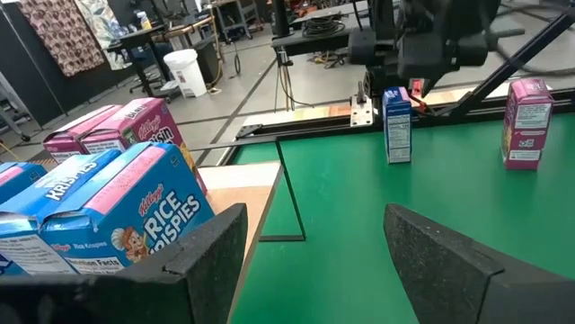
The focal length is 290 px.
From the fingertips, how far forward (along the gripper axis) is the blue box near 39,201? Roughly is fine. 4 cm
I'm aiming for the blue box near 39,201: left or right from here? Left
